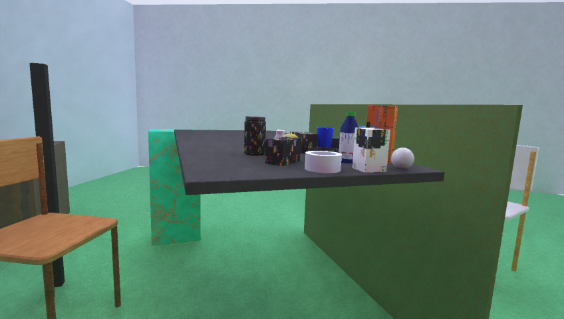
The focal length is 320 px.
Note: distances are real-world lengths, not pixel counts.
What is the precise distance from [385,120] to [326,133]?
248 mm

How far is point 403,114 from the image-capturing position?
150.5 cm

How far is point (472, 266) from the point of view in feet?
3.850

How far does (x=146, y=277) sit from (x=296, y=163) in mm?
1408

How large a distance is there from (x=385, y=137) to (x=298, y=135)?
1.427 feet

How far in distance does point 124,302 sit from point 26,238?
0.589 metres

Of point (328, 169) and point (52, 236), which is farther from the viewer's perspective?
point (52, 236)

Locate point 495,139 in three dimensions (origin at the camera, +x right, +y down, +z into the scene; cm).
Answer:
(73.3, -6.7, 108.1)

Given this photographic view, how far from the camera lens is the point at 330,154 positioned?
949mm

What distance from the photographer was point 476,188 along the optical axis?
1.152m

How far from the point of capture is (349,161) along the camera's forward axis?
3.440 feet

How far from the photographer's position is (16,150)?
1427 mm

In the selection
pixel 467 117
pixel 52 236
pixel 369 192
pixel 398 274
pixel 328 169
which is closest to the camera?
pixel 328 169

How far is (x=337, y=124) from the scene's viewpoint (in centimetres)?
209.6

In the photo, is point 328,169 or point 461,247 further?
point 461,247

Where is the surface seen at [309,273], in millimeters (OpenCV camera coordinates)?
(176, 727, 2008)

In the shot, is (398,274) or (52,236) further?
(398,274)

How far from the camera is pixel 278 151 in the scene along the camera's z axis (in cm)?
95.6

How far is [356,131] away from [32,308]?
1801 millimetres

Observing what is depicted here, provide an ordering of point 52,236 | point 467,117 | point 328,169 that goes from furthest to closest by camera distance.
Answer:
point 52,236, point 467,117, point 328,169

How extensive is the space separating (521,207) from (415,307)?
1166 mm

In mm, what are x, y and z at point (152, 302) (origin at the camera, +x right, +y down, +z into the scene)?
(-679, 752, 1654)

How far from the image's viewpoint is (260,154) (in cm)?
114.4
